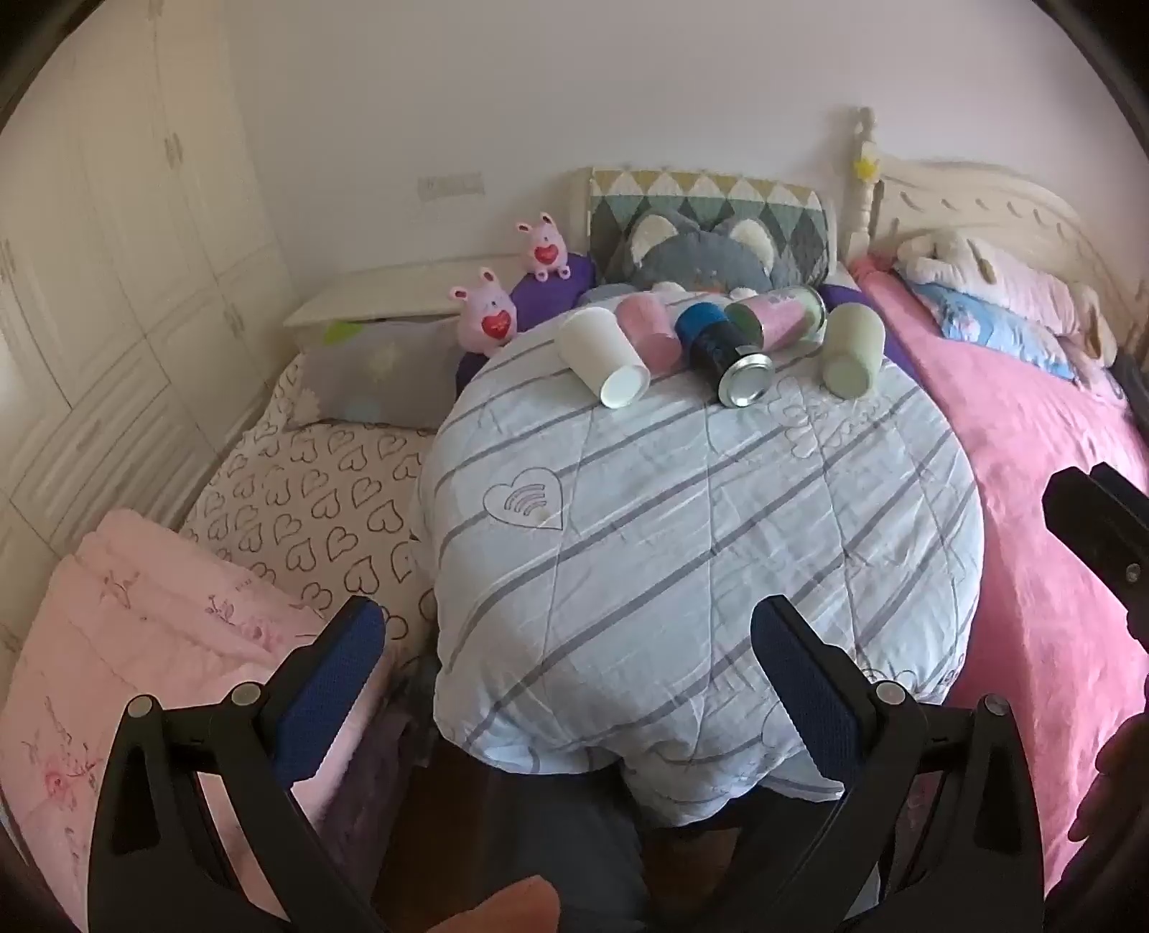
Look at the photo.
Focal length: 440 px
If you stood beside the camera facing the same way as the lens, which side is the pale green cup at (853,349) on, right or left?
right

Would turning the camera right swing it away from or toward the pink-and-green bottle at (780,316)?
toward

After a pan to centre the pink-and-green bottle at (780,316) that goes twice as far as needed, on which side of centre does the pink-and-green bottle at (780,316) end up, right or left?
left

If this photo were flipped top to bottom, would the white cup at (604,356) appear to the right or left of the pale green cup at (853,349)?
left

